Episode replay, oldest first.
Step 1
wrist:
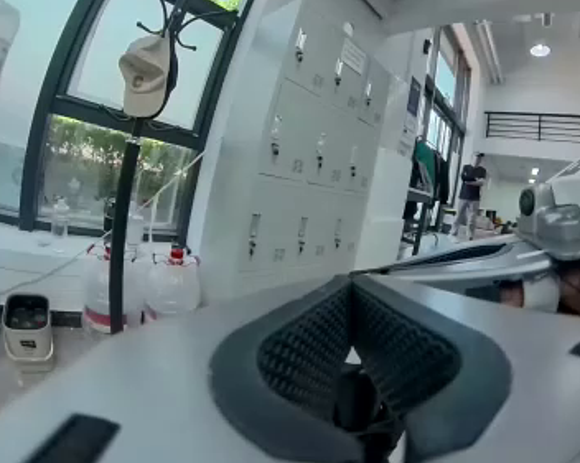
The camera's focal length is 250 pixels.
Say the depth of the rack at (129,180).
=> ~0.759 m.
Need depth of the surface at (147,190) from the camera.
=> ~1.518 m.
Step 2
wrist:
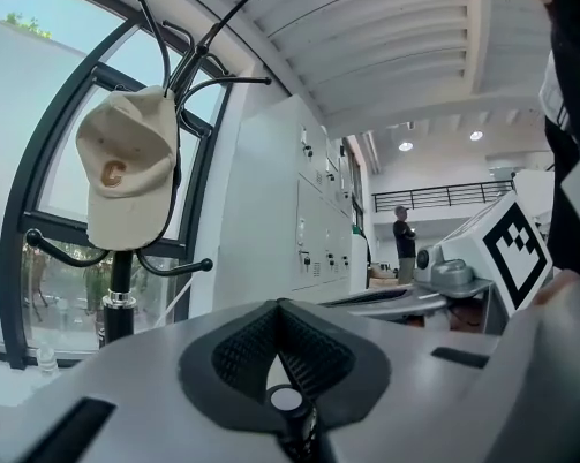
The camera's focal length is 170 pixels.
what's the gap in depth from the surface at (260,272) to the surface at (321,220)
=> ~0.193 m.
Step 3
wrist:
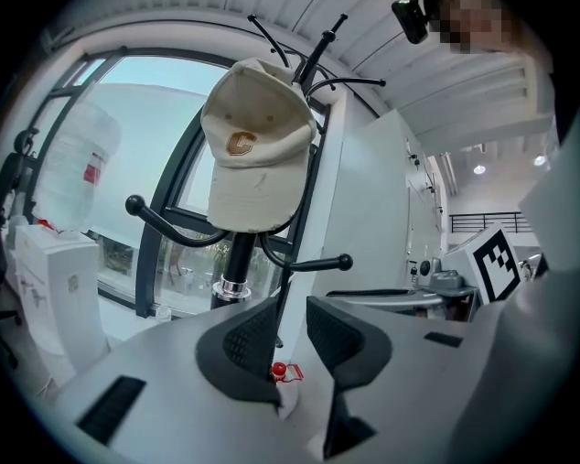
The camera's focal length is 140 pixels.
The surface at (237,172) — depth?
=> ~0.146 m.
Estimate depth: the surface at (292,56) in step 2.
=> ~1.215 m.
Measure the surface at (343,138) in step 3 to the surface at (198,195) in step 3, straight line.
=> ~1.038 m.
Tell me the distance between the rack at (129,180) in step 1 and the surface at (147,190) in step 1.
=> ~0.852 m.
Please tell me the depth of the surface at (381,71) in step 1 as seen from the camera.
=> ~1.316 m.
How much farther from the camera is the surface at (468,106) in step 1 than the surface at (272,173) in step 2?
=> 4.036 m.
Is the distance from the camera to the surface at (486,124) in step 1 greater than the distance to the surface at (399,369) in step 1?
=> Yes.
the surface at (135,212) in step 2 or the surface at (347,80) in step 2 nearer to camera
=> The surface at (135,212) in step 2.
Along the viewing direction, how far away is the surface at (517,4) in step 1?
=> ~0.796 m.
